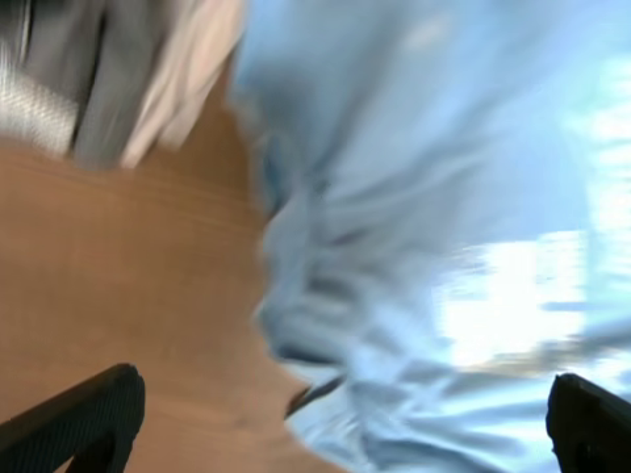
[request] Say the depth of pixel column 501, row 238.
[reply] 0.232 m.
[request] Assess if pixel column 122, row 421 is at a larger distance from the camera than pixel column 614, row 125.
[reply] No.
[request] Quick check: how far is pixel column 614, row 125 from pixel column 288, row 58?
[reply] 0.170 m.
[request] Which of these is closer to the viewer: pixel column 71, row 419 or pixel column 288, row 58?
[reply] Pixel column 71, row 419.
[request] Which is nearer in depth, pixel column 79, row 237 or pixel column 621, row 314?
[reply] Pixel column 621, row 314.
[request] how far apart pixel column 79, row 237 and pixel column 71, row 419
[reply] 0.240 m.
